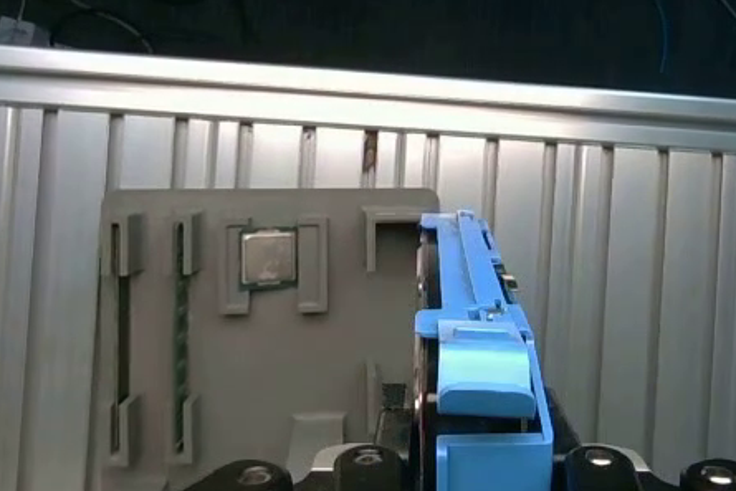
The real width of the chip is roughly 1.3 inches.
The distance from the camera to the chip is 15.8 inches.
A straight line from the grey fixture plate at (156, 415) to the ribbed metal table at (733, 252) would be 15.5 inches long.
